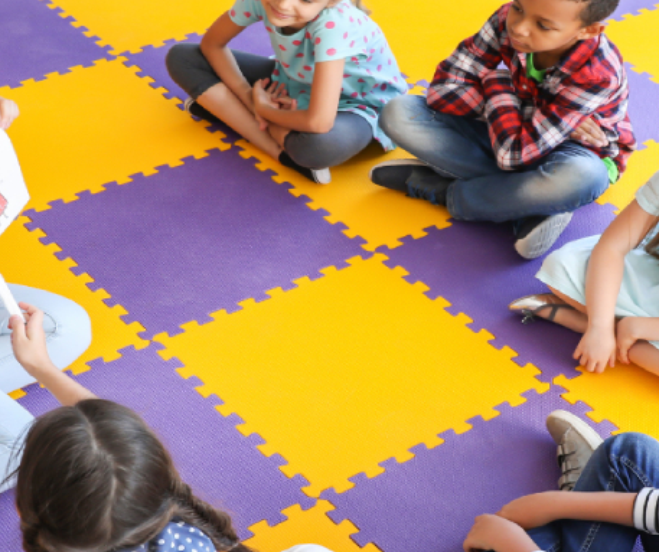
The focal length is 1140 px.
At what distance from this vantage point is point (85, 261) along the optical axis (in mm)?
3262

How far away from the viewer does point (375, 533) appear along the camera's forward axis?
2561 millimetres

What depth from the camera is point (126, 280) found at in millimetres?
3202

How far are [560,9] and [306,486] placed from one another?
1423 mm

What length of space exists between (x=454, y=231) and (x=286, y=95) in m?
0.71

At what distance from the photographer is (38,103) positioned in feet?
12.7

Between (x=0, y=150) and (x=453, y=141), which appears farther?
(x=453, y=141)

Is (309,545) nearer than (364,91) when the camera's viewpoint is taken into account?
Yes

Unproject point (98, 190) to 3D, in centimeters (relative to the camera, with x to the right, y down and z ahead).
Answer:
(-72, -27, 352)

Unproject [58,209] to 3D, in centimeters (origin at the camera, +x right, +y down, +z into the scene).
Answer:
(-83, -20, 344)

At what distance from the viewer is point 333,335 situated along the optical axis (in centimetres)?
308

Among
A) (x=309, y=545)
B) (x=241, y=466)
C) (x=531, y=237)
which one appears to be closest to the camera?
(x=309, y=545)

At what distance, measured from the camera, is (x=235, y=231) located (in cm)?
341

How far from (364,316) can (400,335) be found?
12 cm

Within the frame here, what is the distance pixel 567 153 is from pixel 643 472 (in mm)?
1217

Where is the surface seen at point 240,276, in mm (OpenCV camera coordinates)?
(-257, 0, 3242)

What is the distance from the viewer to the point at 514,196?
3.35 metres

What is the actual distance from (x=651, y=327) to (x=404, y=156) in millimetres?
1156

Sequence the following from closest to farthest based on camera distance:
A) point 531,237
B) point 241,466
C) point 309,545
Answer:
point 309,545
point 241,466
point 531,237

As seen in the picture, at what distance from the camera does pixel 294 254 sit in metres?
3.34

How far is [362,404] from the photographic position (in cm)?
288

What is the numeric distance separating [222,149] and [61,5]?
3.77 feet

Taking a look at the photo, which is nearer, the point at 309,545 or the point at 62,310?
the point at 309,545
